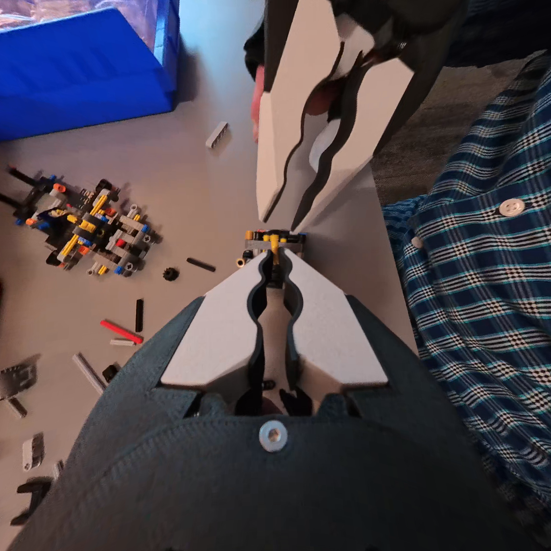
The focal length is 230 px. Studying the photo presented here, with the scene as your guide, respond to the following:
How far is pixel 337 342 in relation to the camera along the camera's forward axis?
7.5 cm

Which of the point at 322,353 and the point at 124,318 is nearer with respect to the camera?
the point at 322,353

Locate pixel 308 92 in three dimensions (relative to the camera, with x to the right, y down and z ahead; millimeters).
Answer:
(16, -91, 115)

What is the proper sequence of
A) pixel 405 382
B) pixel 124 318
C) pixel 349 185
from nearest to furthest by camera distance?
pixel 405 382, pixel 124 318, pixel 349 185

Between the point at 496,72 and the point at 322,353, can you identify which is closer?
the point at 322,353

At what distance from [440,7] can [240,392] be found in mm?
185

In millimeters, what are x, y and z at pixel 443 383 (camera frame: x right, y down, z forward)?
(141, 90, 193)

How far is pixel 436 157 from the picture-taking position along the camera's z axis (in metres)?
1.112

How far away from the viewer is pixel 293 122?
11.9 cm

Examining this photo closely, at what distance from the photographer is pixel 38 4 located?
29.0 centimetres

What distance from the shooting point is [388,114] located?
0.411 feet

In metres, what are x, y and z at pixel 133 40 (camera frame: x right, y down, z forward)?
(-0.137, -0.227, 0.224)

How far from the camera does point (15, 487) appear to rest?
0.190 meters

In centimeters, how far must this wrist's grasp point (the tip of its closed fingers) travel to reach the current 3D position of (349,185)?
14.5

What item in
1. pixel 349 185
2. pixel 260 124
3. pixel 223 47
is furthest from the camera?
pixel 223 47

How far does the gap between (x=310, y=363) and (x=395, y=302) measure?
0.167m

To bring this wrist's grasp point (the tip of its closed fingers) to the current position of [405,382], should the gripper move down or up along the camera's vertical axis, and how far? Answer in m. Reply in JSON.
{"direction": "down", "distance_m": 0.045}

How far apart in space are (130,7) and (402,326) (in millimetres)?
506

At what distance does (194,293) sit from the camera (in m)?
0.226

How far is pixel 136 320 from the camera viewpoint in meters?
0.218

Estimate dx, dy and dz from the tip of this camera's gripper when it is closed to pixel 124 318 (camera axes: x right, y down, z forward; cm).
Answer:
(-14.6, 5.8, 7.3)

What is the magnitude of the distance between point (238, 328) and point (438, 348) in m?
0.177

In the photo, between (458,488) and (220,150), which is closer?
(458,488)

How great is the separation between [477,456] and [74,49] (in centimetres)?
39.5

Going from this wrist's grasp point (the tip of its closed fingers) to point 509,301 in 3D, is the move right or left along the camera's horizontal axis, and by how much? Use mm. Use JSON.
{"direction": "right", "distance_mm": 136}

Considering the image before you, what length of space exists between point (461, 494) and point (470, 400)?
0.178m

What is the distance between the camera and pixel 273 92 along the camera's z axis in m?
0.112
